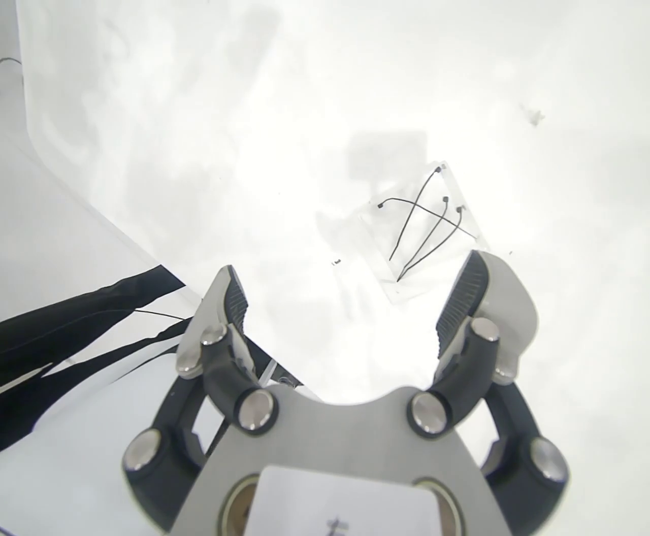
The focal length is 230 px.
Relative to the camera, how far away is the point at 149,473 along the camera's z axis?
0.185 feet

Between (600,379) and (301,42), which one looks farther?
(600,379)

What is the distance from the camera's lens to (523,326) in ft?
0.258

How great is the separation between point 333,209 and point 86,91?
34.1 cm

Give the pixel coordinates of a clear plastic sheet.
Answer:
(377, 235)

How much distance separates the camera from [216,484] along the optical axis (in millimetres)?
47

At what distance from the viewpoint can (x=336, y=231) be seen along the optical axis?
9.70 inches

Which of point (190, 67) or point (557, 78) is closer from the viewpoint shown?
point (557, 78)

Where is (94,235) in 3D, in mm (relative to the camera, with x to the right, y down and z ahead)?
(-1591, -98, 1440)

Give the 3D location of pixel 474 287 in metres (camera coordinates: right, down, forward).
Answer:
(0.052, 0.014, 0.090)

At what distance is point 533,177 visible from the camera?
179 millimetres

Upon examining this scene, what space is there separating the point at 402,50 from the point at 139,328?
219.8cm

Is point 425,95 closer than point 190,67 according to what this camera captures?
Yes

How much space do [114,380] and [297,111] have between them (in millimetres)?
417

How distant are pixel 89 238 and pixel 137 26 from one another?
1902mm

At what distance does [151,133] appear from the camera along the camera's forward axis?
0.269 m

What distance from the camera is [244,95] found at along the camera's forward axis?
8.77 inches

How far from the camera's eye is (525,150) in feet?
0.572
